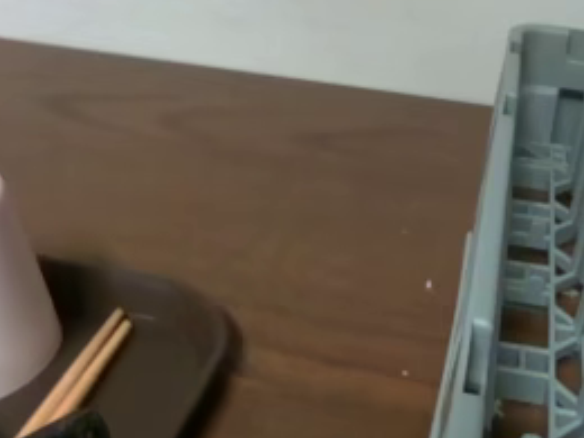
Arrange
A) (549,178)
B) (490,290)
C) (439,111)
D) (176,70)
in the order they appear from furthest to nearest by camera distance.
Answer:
1. (176,70)
2. (439,111)
3. (549,178)
4. (490,290)

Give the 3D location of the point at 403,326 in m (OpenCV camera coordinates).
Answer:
(0.056, 0.054, 0.364)

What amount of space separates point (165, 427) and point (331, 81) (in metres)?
0.38

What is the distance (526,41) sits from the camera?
0.46m

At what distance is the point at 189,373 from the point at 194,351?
0.046 feet

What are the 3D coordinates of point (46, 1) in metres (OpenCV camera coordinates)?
(-0.200, -0.184, 0.664)

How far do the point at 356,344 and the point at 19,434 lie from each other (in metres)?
0.14

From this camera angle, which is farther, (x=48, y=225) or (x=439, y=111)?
(x=439, y=111)

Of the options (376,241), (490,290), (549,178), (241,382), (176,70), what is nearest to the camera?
(490,290)

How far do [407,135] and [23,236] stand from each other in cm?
29.6

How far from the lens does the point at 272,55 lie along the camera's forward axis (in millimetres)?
628

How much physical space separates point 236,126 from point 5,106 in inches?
6.52

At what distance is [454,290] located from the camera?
38.7 cm

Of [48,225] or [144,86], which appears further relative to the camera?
[144,86]

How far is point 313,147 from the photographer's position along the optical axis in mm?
528

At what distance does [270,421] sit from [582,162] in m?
0.28

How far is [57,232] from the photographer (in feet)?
1.44

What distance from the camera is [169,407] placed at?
0.32 metres

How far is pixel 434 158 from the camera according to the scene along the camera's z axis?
20.28 inches

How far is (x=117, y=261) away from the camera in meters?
0.42

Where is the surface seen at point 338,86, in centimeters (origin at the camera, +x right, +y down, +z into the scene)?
(4.1, -11.2, 61.9)

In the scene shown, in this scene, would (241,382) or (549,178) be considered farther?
(549,178)

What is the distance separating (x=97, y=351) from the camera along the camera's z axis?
345mm
